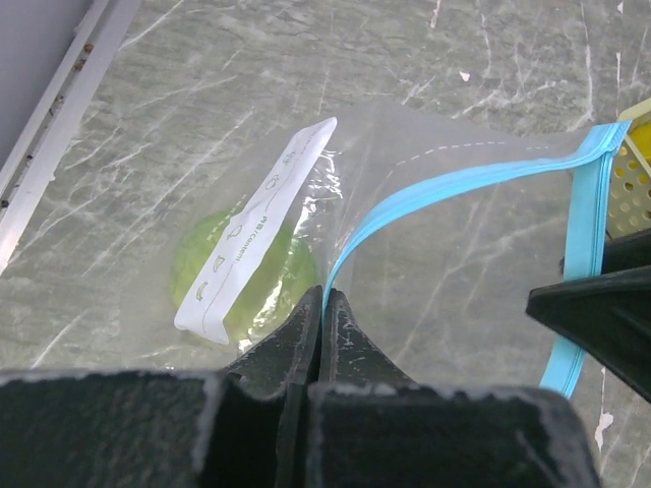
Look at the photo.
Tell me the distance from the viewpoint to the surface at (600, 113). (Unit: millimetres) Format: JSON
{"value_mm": 466}
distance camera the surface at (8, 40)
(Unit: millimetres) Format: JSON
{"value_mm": 370}
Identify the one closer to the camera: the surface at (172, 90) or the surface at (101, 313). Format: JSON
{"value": "surface at (101, 313)"}
